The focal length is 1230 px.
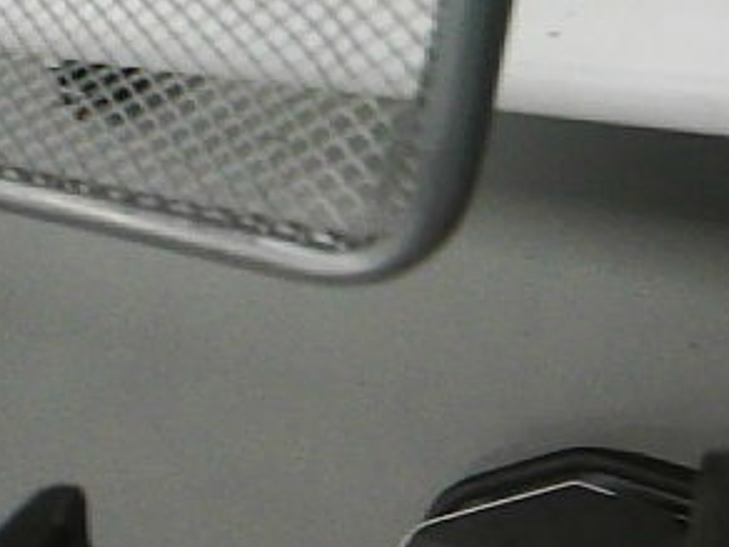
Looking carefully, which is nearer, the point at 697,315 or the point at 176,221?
the point at 176,221

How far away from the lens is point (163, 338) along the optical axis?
131.3cm

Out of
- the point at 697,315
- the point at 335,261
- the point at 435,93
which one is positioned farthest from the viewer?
the point at 697,315

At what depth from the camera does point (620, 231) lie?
1032 millimetres

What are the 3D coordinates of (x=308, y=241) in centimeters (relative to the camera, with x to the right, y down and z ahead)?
(-0.7, -0.4, 15.2)

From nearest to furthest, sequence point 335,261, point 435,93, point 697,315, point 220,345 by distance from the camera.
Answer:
point 435,93
point 335,261
point 697,315
point 220,345

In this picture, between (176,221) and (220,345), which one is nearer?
(176,221)

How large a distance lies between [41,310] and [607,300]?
26.86 inches

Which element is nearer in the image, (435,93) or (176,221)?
(435,93)

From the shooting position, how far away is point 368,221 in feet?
0.487

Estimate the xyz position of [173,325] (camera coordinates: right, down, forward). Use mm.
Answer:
(-202, 55, 1306)

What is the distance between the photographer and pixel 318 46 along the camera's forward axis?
273 millimetres

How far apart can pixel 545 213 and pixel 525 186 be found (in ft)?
0.101

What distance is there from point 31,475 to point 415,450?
1.666ft

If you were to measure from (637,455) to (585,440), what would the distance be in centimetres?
6.1

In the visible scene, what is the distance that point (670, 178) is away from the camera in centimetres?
100.4

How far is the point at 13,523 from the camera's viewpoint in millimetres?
104

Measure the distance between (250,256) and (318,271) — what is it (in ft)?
0.036

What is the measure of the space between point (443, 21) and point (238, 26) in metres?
0.171

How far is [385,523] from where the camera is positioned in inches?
46.30

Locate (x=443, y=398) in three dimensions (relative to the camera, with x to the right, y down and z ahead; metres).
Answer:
(0.073, 0.115, 1.137)

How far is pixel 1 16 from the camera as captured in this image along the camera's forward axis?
0.326 m

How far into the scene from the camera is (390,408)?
3.836 feet
